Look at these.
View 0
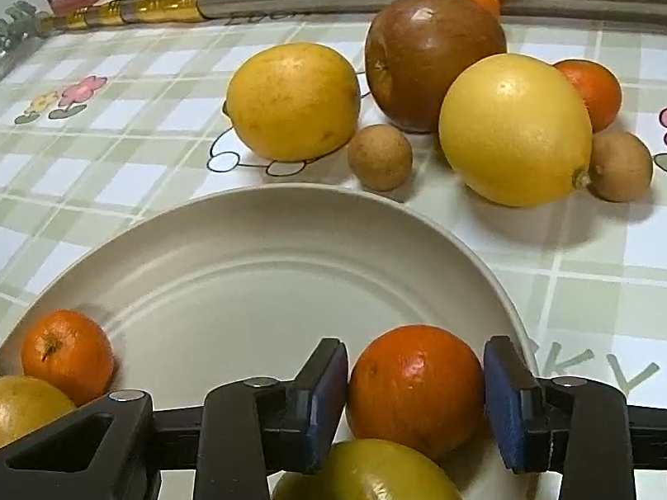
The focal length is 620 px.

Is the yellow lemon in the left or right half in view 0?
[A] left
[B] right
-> [B] right
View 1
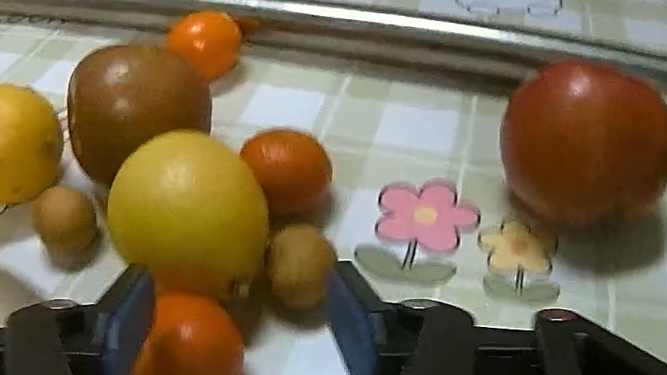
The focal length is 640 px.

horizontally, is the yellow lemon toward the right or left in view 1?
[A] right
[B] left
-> [B] left
